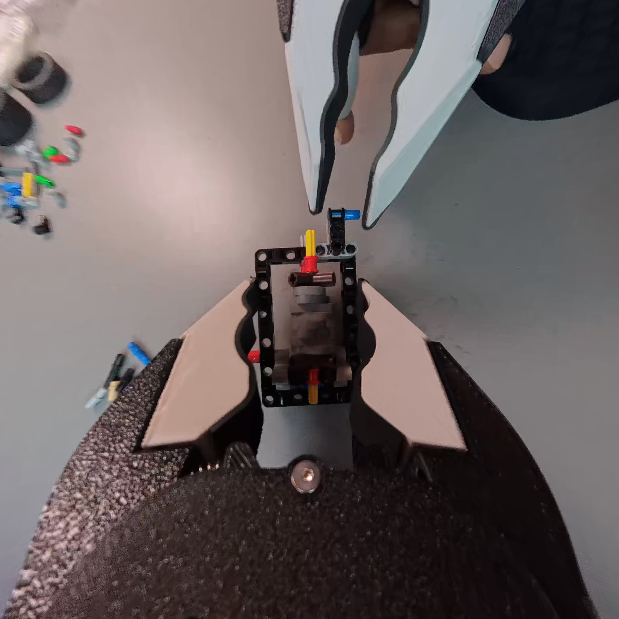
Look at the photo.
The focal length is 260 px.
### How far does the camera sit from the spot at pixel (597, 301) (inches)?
5.7 inches

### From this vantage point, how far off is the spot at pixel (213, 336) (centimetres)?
9.4 centimetres

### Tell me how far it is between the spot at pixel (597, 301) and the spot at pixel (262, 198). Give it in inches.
8.5 inches

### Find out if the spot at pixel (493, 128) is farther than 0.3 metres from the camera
No

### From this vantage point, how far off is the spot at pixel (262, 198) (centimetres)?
19.0 centimetres

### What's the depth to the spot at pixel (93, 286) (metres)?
0.195 metres

